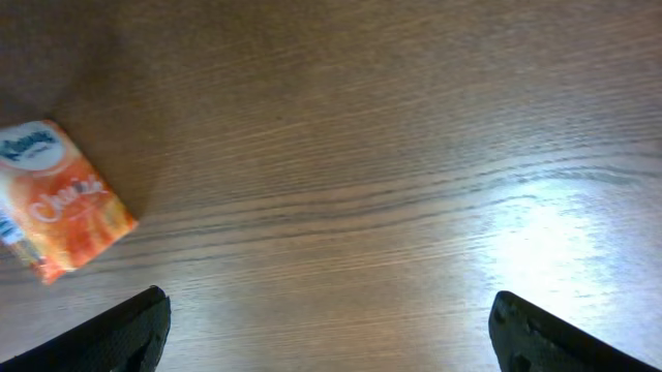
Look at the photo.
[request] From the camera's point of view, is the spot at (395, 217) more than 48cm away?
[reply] No.
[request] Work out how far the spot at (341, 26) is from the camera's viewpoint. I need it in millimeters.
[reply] About 161mm.
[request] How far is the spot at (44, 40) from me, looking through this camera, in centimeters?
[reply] About 17.6cm.
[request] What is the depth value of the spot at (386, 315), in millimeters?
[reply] About 224mm.
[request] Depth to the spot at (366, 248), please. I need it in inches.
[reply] About 8.1in.
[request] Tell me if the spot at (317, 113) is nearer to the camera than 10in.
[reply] Yes.
